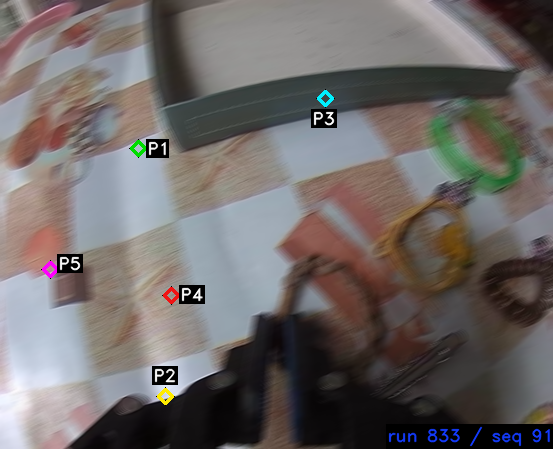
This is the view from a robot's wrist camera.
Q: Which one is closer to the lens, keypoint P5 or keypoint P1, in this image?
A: Keypoint P5.
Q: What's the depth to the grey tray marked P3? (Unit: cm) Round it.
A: 16 centimetres.
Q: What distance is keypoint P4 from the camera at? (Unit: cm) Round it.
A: 13 centimetres.
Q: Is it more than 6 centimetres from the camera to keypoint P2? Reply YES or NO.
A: YES.
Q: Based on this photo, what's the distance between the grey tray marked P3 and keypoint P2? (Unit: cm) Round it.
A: 18 centimetres.
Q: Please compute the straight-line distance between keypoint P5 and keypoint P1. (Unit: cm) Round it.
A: 9 centimetres.
